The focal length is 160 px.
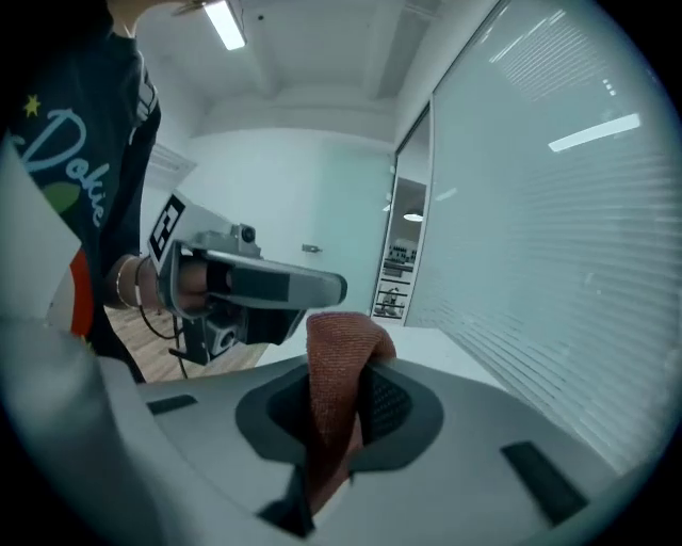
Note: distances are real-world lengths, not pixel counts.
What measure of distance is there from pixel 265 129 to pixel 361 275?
8.189 ft

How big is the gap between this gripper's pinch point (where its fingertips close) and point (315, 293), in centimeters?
4.0

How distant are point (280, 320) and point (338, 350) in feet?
0.34

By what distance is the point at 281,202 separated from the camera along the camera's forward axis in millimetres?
1881

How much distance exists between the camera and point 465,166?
1.857 ft

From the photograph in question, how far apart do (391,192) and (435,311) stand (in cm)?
171.2

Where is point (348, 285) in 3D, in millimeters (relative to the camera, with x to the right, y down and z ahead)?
(79, 164, 2018)

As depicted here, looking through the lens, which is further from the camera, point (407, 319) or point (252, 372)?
point (407, 319)

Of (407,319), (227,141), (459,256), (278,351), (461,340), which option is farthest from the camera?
(227,141)

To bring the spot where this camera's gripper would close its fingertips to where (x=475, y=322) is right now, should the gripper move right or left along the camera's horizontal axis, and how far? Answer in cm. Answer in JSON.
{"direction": "right", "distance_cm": 47.5}

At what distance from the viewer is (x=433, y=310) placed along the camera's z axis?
0.73 meters

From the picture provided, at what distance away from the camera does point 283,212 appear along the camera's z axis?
1898 mm

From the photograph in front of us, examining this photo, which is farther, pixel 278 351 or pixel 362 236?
pixel 362 236

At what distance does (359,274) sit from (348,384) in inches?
76.90

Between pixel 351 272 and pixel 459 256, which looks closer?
pixel 459 256

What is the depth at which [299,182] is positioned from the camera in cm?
185.3

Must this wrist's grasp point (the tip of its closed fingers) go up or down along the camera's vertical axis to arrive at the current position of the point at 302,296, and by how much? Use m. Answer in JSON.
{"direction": "up", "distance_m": 0.037}

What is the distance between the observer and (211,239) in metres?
0.11

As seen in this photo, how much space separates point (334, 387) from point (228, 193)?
266.9cm

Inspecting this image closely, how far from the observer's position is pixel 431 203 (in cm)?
87.4

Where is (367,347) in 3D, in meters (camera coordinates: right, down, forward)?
(0.012, 0.036, 0.073)

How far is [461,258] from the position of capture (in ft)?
1.92

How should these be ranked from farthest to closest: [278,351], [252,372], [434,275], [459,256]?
[434,275] > [459,256] > [278,351] > [252,372]

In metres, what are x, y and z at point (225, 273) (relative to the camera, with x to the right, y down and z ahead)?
(-0.090, 0.001, 0.107)

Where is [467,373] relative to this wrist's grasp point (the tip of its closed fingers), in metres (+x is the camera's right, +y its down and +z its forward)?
(0.343, 0.221, 0.220)

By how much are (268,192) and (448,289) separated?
2.19 metres

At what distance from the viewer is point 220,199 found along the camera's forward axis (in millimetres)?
1869
